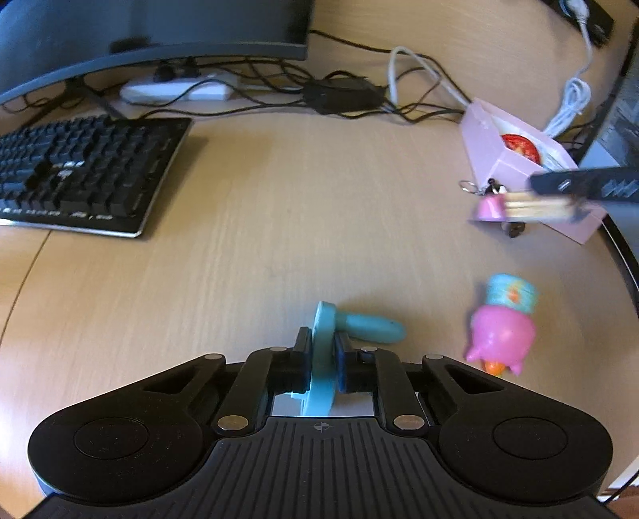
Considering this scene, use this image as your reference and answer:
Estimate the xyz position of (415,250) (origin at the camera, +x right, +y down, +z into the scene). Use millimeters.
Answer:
(79, -12, 241)

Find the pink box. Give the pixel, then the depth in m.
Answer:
(485, 153), 0.317 m

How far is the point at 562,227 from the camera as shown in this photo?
30.4cm

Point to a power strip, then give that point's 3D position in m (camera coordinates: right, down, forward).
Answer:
[179, 90], at (-0.201, -0.247, 0.336)

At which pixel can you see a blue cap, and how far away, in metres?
(511, 293), 0.190 metres

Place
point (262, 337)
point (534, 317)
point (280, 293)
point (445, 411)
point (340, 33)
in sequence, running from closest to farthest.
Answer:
point (445, 411) < point (262, 337) < point (280, 293) < point (534, 317) < point (340, 33)

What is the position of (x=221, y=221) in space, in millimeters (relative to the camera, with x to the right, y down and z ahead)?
(-80, -34, 226)

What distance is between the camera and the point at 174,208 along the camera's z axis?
0.227 meters

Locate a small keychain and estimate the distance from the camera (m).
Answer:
(473, 186), 0.324 m

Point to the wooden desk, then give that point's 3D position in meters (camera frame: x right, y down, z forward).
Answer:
[279,208], at (-0.035, -0.047, 0.244)

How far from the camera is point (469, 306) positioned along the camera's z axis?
0.215 meters

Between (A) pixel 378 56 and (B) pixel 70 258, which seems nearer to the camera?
(B) pixel 70 258

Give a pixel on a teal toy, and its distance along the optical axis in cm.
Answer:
(371, 329), 16.4 cm

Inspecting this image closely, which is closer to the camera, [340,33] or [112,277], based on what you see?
[112,277]

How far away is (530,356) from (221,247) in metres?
0.264

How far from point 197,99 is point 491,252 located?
0.418 meters

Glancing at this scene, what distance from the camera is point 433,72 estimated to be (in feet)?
1.216

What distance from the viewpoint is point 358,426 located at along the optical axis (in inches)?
2.39

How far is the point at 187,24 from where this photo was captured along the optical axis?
0.211 metres

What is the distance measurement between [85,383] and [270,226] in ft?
0.590

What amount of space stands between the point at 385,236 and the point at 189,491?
0.230m

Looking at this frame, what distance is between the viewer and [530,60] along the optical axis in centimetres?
32.5

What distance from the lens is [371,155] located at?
1.045 feet
